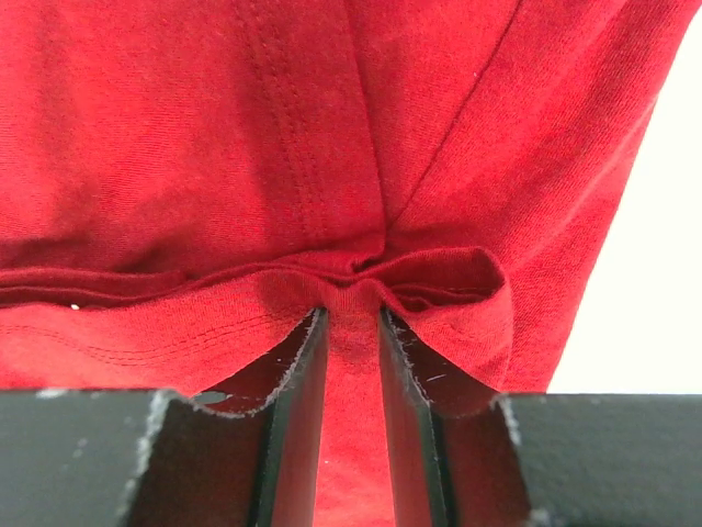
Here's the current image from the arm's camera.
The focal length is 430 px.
How far is point column 665, row 29 from where the picture was taken?
Answer:
104 millimetres
Find the distance between point column 162, row 154 and the camera.
Answer:
127 millimetres
Measure point column 593, row 24 to point column 162, row 154, straight line.
Answer:
121 millimetres
please estimate depth for point column 593, row 24
Answer:
106 millimetres
Estimate how far from the lens point column 157, row 186 is.
Answer:
132 millimetres
Can you tell how far point column 415, row 129 is from the camera?
Answer:
122 millimetres
